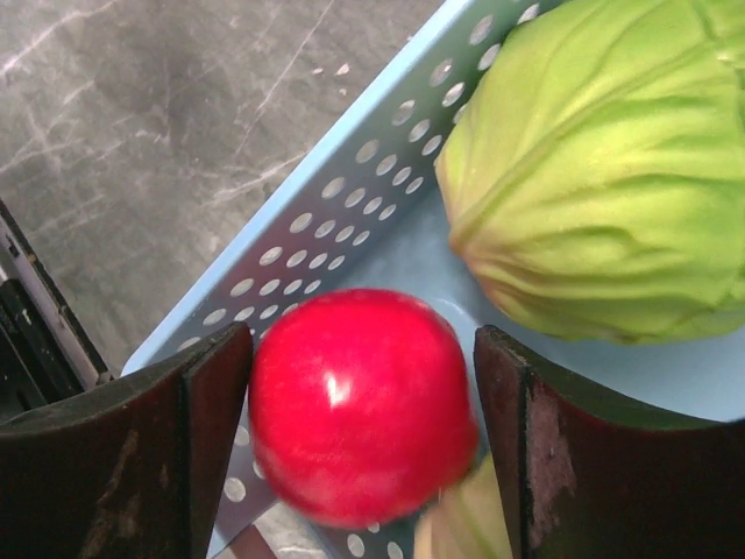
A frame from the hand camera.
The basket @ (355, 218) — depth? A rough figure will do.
16 cm
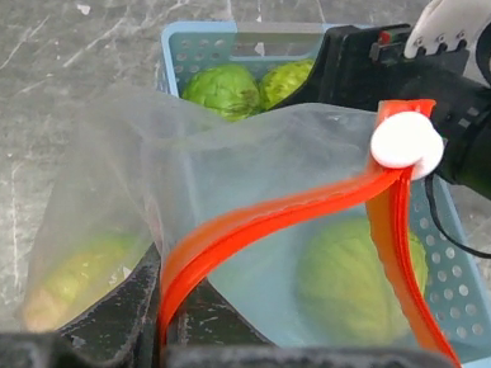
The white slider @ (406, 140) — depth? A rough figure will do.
13 cm
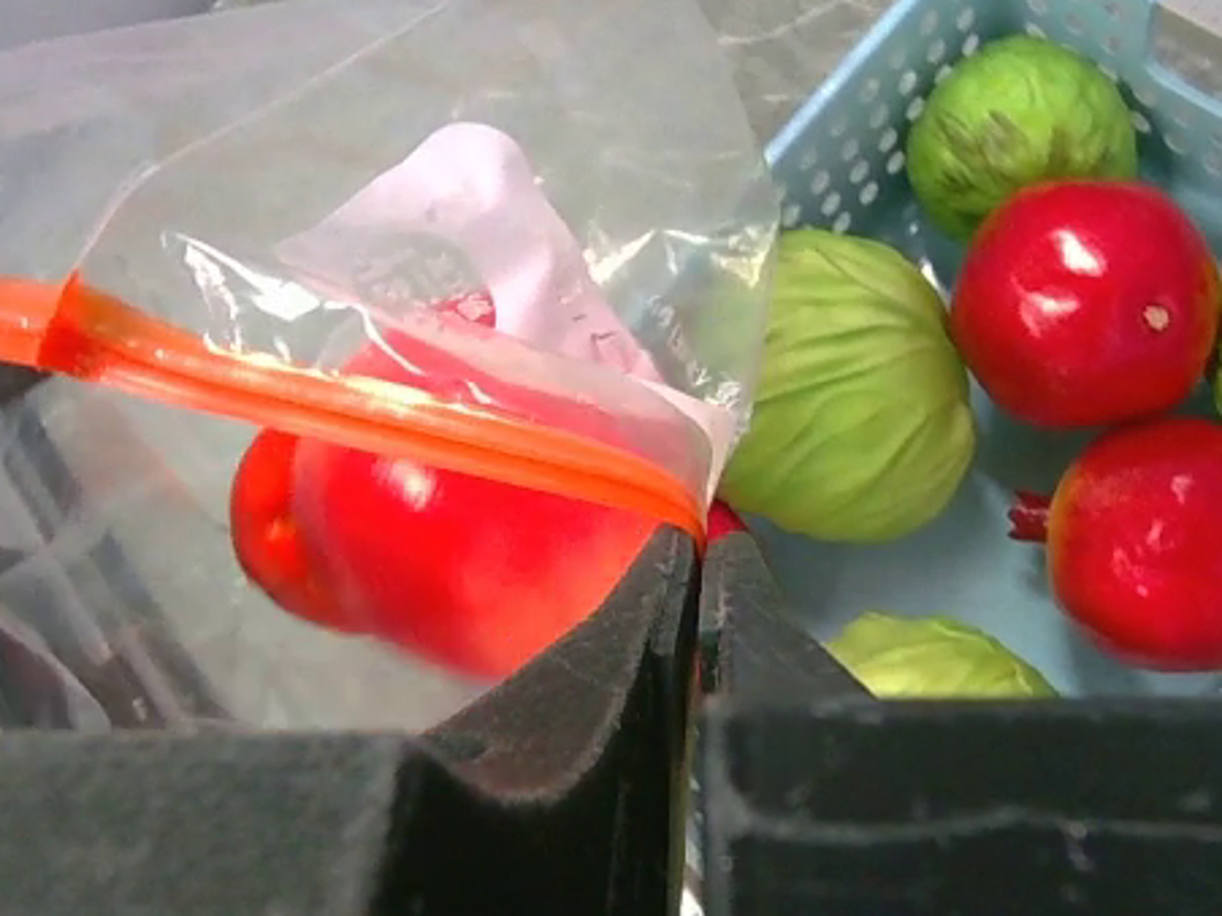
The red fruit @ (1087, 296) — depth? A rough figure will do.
29 cm
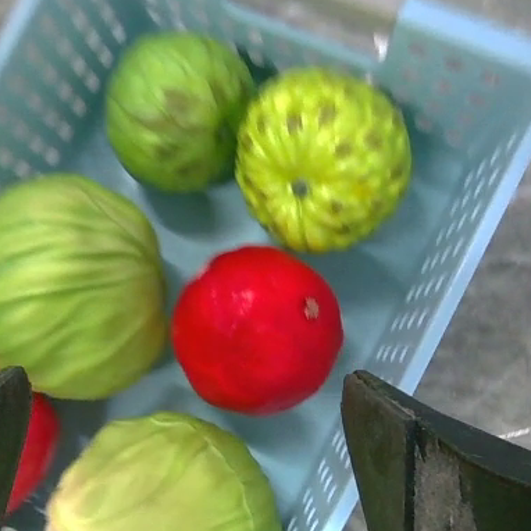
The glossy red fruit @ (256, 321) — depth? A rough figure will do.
21 cm
